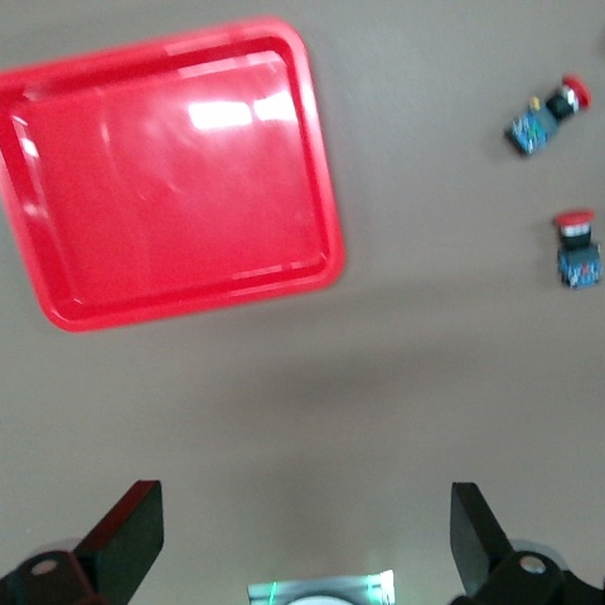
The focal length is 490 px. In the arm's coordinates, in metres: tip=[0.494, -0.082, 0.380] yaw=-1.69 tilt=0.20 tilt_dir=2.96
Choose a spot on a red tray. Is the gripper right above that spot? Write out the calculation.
Red tray: at (158, 175)
Where the gripper would land: (332, 267)
Offset right in the image ~ -0.184 m
Offset up in the image ~ 0.097 m
Image right, in the arm's axes = (cos(yaw), sin(yaw)) = (cos(-1.69), sin(-1.69)) = (-0.119, -0.993)
Image up, in the arm's axes = (-sin(yaw), cos(yaw)) = (0.993, -0.119)
Move = offset right * image right + offset up * image up = -0.184 * (-0.119, -0.993) + 0.097 * (0.993, -0.119) = (0.118, 0.171) m
Goal = tip + move = (0.494, -0.082) + (0.118, 0.171) = (0.612, 0.089) m
Distance to move = sqrt(0.118**2 + 0.171**2) = 0.208 m
Lined up (within 0.02 m)? 0.208 >= 0.02, so no
